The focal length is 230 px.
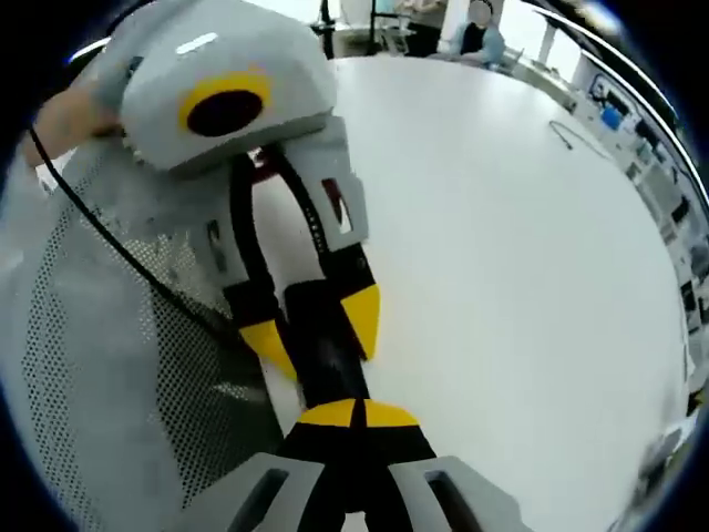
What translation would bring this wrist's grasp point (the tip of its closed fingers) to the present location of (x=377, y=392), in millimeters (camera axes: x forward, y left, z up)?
(11, -3, -12)

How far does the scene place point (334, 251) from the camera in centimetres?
11.1

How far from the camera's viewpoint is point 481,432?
0.406 ft

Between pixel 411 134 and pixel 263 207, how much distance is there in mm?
194

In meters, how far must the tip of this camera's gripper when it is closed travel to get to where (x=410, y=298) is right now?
0.06

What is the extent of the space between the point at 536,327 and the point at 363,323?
0.15 m

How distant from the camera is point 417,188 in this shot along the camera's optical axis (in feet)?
0.66

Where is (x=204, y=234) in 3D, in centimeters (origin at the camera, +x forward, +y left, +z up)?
(9.2, 7.1, 2.5)

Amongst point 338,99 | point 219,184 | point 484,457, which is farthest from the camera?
point 338,99

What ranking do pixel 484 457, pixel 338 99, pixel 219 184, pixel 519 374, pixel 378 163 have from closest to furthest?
pixel 219 184 → pixel 484 457 → pixel 519 374 → pixel 378 163 → pixel 338 99

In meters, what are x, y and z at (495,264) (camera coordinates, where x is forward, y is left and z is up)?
(0.171, -0.118, 0.019)

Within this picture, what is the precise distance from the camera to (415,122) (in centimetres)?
24.9

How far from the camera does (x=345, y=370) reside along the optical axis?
0.13m

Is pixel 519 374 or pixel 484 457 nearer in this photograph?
pixel 484 457

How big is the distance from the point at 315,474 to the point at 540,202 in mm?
316

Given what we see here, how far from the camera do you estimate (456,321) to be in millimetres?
155

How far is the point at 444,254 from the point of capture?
0.573 ft

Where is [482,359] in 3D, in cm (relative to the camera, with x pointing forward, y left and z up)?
(14.4, -9.1, -5.2)

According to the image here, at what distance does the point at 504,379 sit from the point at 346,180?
0.550 feet

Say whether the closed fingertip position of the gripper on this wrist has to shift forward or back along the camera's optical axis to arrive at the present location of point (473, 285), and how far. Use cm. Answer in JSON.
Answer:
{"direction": "forward", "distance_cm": 3.7}

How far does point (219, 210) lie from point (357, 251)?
0.229 feet

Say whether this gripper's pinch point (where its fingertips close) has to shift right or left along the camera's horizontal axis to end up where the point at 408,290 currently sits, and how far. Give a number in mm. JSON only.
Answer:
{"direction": "right", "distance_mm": 26}

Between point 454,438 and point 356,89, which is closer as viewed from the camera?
point 454,438

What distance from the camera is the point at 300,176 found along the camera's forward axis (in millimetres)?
94

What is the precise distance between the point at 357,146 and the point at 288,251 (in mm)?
145

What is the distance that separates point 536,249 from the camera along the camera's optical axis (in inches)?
6.99
